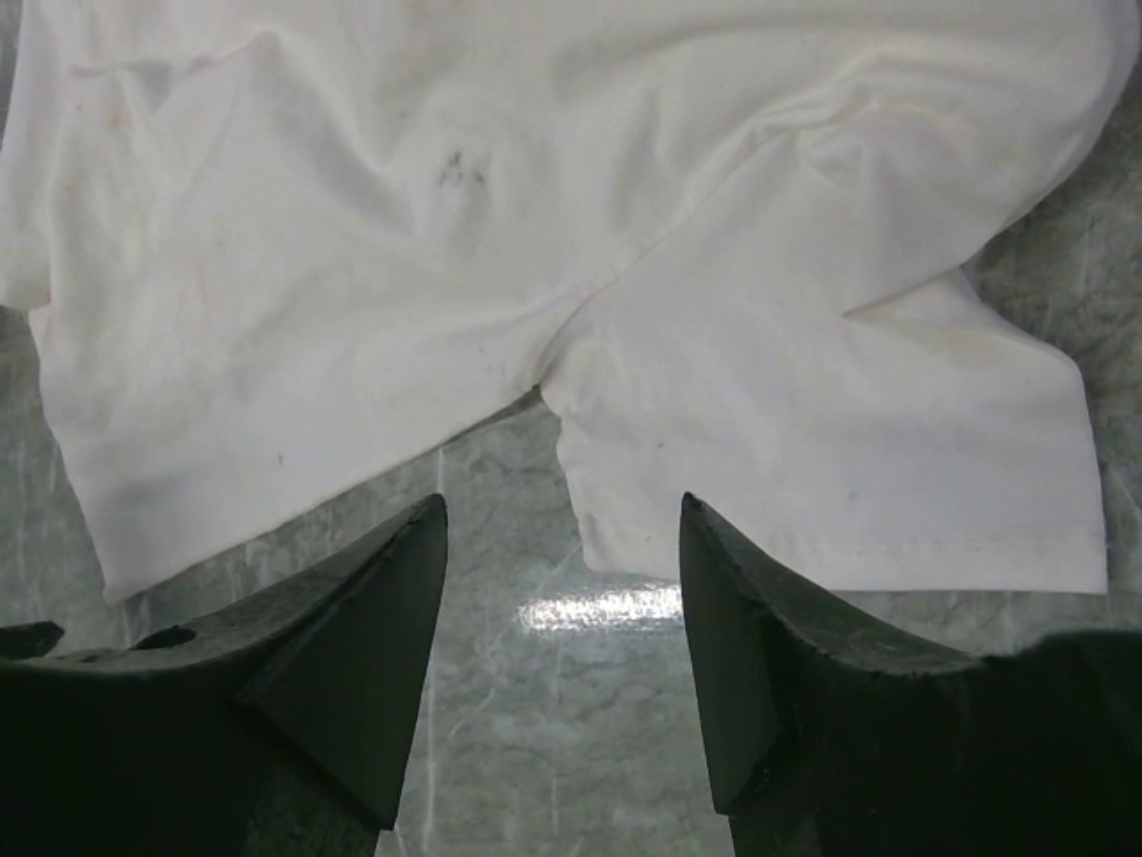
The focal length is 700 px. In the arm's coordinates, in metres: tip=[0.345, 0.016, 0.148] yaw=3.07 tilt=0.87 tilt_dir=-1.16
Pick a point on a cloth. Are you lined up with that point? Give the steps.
Cloth: pixel (307, 232)
Going straight down, the gripper lands at: (749, 433)
Gap right in the picture: about -0.232 m
Gap up in the picture: about 0.091 m
Picture right, in the arm's axes = (cos(yaw), sin(yaw)) = (cos(3.07), sin(3.07)) = (-0.997, 0.072)
Picture up, in the arm's axes = (-sin(yaw), cos(yaw)) = (-0.072, -0.997)
Move = gap right * picture right + gap up * picture up = -0.232 * (-0.997, 0.072) + 0.091 * (-0.072, -0.997) = (0.225, -0.107) m
Goal = tip + move = (0.345, 0.016) + (0.225, -0.107) = (0.570, -0.091) m
Length of the move = sqrt(0.225^2 + (-0.107)^2) = 0.249 m
Lined up (within 0.02 m)? 0.249 >= 0.02, so no
